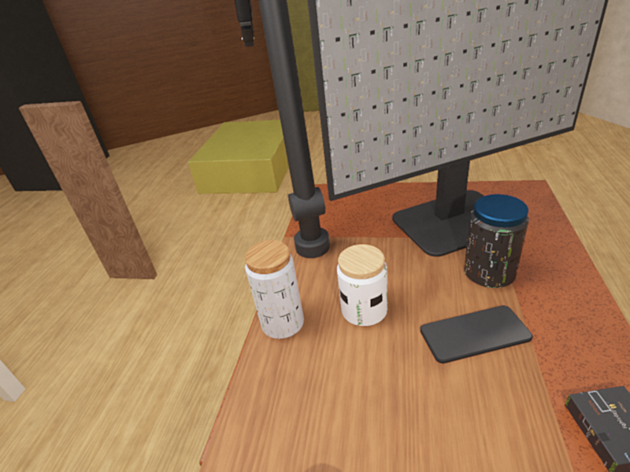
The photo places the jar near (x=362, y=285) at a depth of 61.0 cm.
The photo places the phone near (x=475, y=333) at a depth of 62.2 cm.
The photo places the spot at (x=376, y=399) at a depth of 56.3 cm.
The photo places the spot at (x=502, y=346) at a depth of 60.0 cm.
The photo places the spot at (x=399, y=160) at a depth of 73.3 cm.
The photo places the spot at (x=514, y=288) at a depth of 70.1 cm.
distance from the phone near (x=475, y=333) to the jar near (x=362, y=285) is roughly 18.7 cm
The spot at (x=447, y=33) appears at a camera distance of 63.9 cm.
